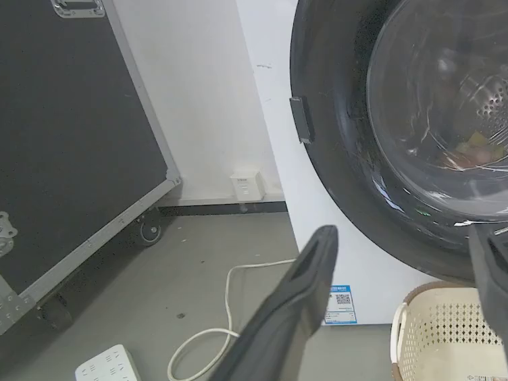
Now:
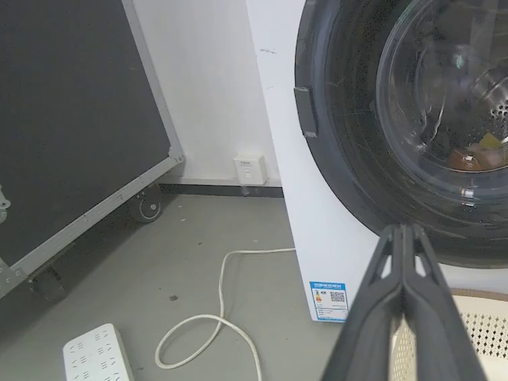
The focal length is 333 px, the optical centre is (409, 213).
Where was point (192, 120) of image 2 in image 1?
[187, 142]
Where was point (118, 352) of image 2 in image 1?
[130, 371]
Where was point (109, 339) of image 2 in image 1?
[120, 359]
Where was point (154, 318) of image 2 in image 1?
[163, 336]
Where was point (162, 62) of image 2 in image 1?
[155, 87]
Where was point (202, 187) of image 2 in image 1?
[201, 207]
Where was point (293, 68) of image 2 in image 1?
[289, 82]
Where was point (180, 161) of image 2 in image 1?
[178, 183]
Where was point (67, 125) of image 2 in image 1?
[67, 154]
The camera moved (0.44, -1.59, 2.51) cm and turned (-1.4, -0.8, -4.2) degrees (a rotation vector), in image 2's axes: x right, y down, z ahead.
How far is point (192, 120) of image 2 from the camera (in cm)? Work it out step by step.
In image 1: (187, 142)
Lens distortion: too large to triangulate
Estimated depth ≈ 107.7 cm
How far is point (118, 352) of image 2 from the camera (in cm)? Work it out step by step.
In image 1: (130, 371)
Lens distortion: too large to triangulate
Estimated depth ≈ 63.0 cm
